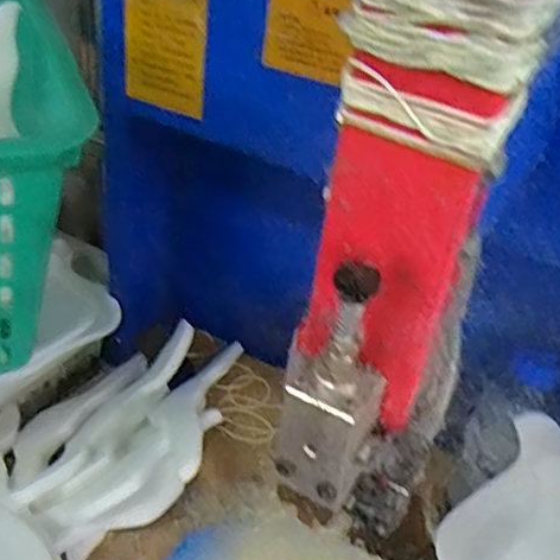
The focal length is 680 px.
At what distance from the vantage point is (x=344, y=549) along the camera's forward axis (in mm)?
586

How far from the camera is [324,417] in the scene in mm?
302

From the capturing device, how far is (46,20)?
1.614 ft

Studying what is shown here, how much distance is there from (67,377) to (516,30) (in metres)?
0.65

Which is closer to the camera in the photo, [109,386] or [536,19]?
[536,19]

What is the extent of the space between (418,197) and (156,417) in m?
0.46

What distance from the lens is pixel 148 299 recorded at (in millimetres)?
728

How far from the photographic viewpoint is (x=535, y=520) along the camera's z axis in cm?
52.9

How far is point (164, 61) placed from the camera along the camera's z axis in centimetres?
53.9

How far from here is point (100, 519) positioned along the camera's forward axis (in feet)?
1.81

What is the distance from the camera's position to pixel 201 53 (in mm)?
525

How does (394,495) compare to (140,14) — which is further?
(140,14)

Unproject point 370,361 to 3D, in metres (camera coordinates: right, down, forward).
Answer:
(0.042, 0.038, 0.316)

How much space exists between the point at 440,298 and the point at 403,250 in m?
0.03

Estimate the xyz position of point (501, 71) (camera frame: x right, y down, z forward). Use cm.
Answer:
(7.4, -7.0, 23.4)

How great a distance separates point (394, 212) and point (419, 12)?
0.08 meters

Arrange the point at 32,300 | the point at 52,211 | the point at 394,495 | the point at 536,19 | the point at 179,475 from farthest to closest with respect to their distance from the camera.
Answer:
the point at 179,475
the point at 32,300
the point at 52,211
the point at 394,495
the point at 536,19

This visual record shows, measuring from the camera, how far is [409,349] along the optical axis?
1.007ft

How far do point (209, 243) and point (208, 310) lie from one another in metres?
0.08

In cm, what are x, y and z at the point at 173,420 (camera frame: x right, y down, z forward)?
(-10.1, 13.4, 63.7)

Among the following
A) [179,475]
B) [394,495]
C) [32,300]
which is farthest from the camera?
[179,475]

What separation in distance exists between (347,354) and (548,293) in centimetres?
34.7
